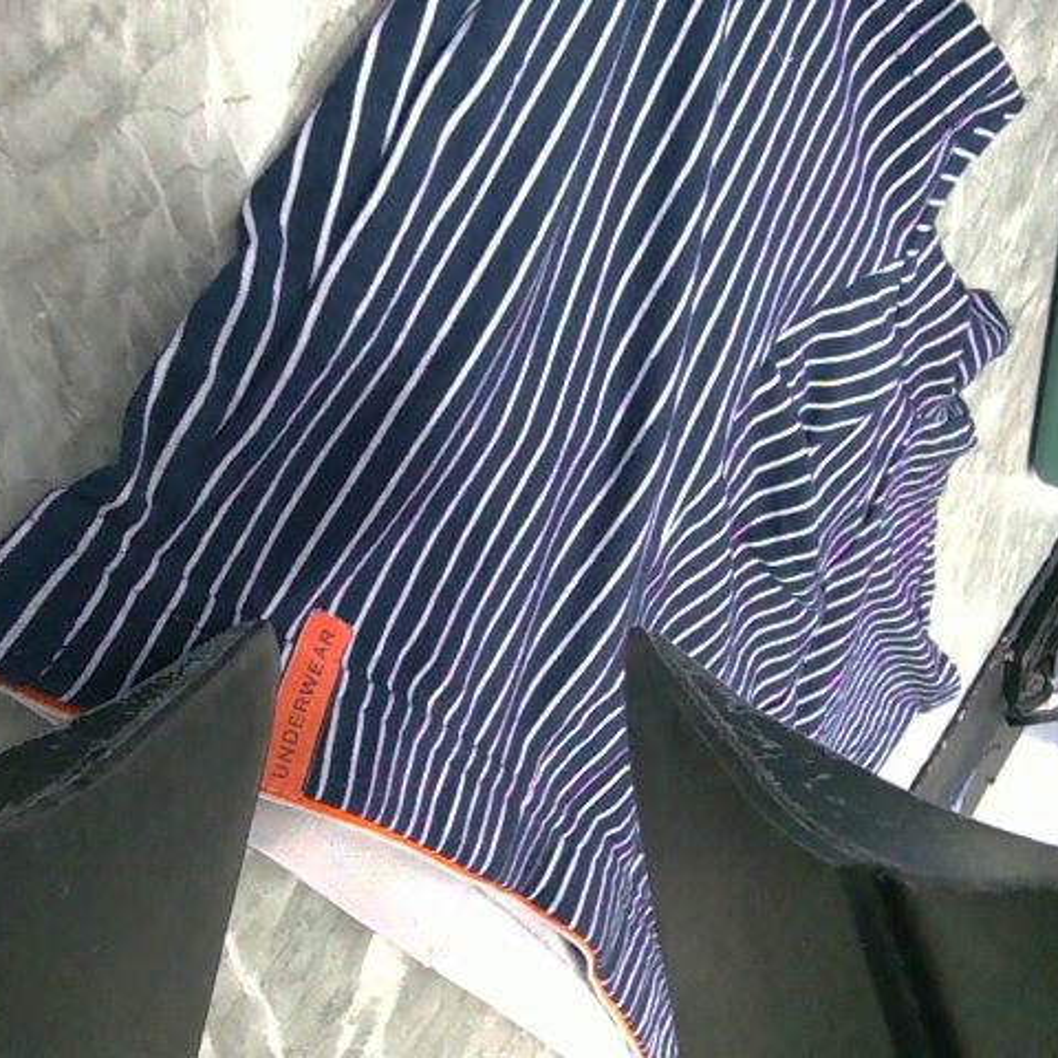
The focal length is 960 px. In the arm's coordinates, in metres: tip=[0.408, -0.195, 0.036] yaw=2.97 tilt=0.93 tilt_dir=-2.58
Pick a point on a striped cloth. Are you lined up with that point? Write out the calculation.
Striped cloth: at (545, 408)
Where the gripper would land, going straight down: (357, 606)
Gap right in the picture ≈ 0.046 m
Gap up in the picture ≈ 0.028 m
Picture right, in the arm's axes = (cos(yaw), sin(yaw)) = (cos(2.97), sin(2.97)) = (-0.985, 0.171)
Picture up, in the arm's axes = (-sin(yaw), cos(yaw)) = (-0.171, -0.985)
Move = gap right × picture right + gap up × picture up = 0.046 × (-0.985, 0.171) + 0.028 × (-0.171, -0.985) = (-0.050, -0.020) m
New position = tip + move = (0.408, -0.195) + (-0.050, -0.020) = (0.358, -0.215) m
Length of the move = √((-0.050)² + (-0.020)²) = 0.054 m
Lined up (within 0.02 m)? 0.054 ≥ 0.02, so no
